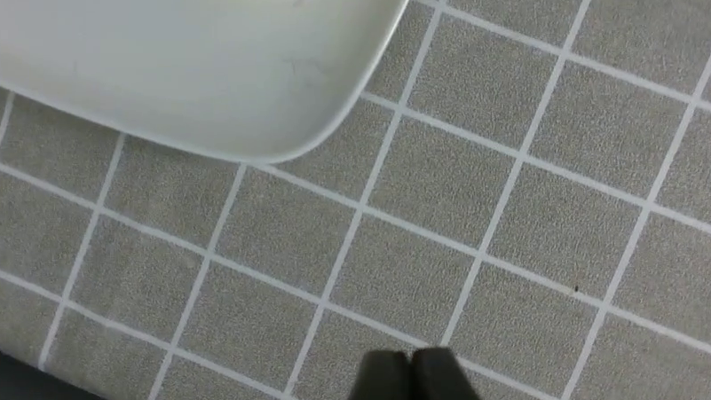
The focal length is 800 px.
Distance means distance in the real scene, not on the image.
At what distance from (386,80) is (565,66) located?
2.57 inches

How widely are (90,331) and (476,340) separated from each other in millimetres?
153

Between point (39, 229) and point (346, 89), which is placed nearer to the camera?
point (346, 89)

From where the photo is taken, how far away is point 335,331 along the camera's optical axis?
0.31 metres

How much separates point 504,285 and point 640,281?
1.91 inches

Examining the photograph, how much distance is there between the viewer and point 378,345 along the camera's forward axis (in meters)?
0.31

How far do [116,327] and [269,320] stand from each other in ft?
0.20

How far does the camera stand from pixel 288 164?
1.012 feet

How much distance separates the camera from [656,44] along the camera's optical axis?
11.24 inches

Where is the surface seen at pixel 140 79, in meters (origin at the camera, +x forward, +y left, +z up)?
(0.306, 0.081, 0.046)

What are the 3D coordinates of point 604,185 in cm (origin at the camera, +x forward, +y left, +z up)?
(29.0, -9.0, 0.5)

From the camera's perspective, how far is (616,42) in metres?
0.29

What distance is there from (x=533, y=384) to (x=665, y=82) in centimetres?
12.0

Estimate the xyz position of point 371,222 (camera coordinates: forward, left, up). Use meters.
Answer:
(0.305, -0.006, -0.008)

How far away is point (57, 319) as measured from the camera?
326 mm

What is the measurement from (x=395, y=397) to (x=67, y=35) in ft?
0.84

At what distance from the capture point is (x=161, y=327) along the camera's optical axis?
32.0cm

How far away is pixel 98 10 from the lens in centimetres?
30.7

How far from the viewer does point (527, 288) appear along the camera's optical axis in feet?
0.97
